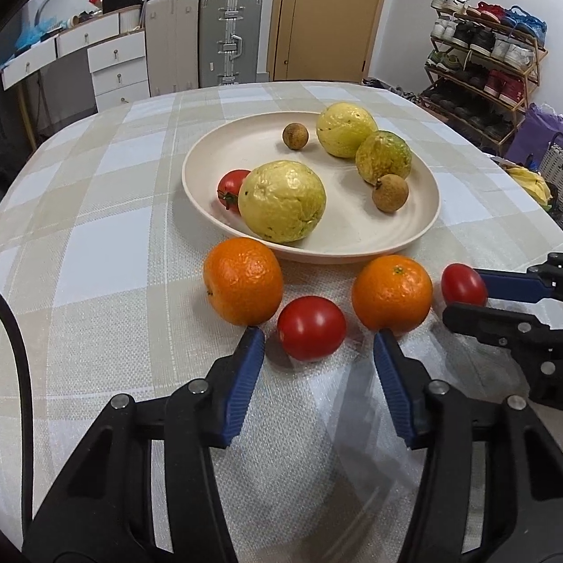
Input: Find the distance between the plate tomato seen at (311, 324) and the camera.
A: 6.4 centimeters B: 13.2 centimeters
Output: B: 13.2 centimeters
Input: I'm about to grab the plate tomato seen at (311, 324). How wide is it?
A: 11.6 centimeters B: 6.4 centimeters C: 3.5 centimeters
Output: C: 3.5 centimeters
